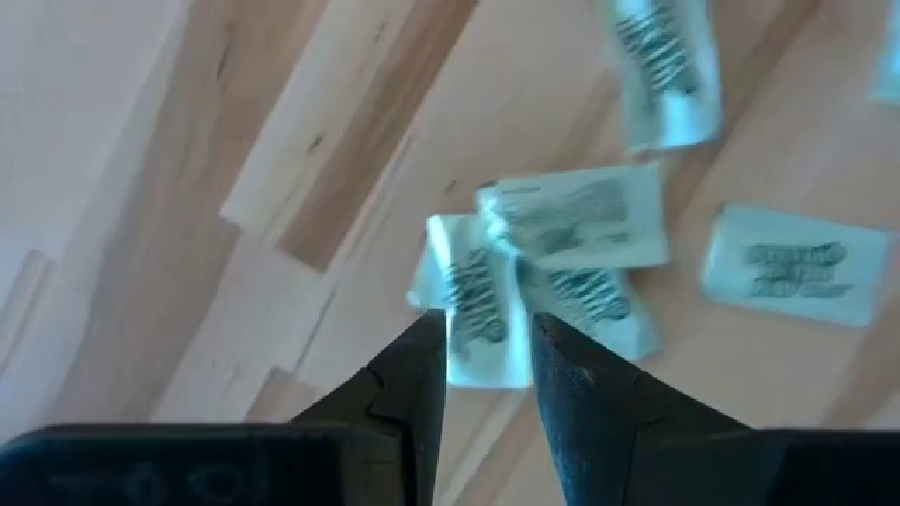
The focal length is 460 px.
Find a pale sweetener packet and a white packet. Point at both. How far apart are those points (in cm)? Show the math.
Pale sweetener packet: pixel (798, 266), depth ≈ 16.3 cm
White packet: pixel (661, 28), depth ≈ 15.1 cm
Gap in the image plane ≈ 9.7 cm
Depth gap = 16.3 - 15.1 = 1.2 cm
Straight-line distance = √(gap in the image plane² + depth gap²) = √(9.7² + 1.2²) = 9.8 cm
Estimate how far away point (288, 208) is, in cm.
16.4
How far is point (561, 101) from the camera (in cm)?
15.7
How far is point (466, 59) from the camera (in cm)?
15.6
